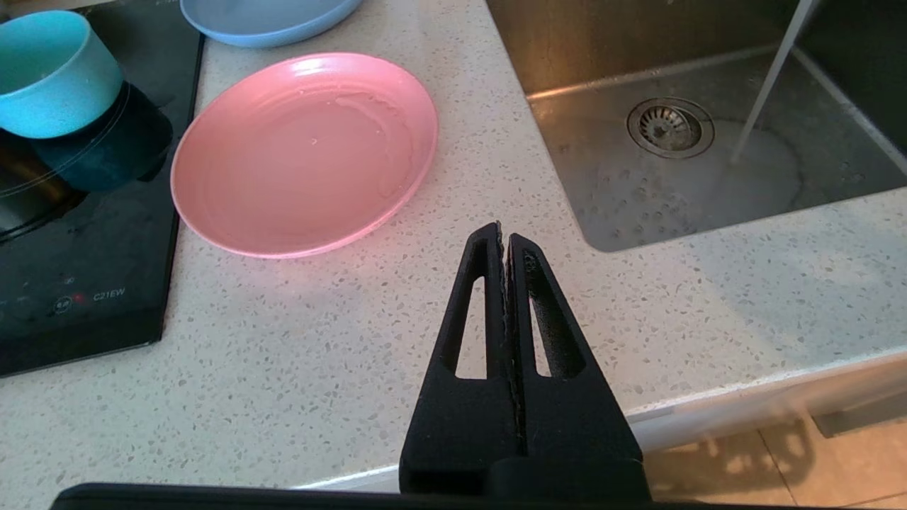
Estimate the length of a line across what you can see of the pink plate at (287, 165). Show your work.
True size ≈ 19.9 cm
Edges: (182, 218), (429, 95)
Size in pixels = √((429 − 182)² + (218 − 95)²) = 276 px
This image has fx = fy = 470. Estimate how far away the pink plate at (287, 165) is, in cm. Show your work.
Distance from the camera = focal length × true size ÷ size in pixels = 470 × 19.9 ÷ 276 = 33.9 cm
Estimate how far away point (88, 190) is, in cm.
38.2
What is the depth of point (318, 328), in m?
0.301
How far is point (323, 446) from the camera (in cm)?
26.6
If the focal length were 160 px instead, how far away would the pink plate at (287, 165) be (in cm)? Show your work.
Distance from the camera = focal length × true size ÷ size in pixels = 160 × 19.9 ÷ 276 = 11.5 cm
